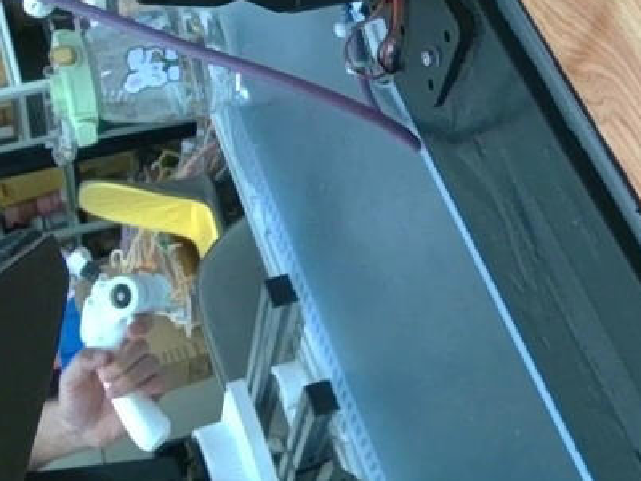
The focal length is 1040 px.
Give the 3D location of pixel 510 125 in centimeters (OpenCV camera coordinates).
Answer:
(9.5, -5.7, 50.7)

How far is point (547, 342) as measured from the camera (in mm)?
526

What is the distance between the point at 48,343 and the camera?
0.15m

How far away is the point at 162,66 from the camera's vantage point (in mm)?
1000

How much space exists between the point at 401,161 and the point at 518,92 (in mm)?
174

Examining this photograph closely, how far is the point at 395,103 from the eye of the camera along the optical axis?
63.5cm

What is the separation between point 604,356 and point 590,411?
3.8 centimetres

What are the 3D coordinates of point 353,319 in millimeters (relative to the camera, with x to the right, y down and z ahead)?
(27, 61, 833)

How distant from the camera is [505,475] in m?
0.62

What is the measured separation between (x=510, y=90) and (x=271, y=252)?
57.2 centimetres

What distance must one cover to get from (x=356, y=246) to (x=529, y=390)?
25.5 centimetres

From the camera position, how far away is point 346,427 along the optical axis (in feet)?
3.04

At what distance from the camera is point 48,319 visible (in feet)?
0.48

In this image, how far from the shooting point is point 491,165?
0.54 metres

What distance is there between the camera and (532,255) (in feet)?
1.68

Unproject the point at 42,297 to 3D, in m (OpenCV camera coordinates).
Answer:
(-0.037, 0.007, 0.143)
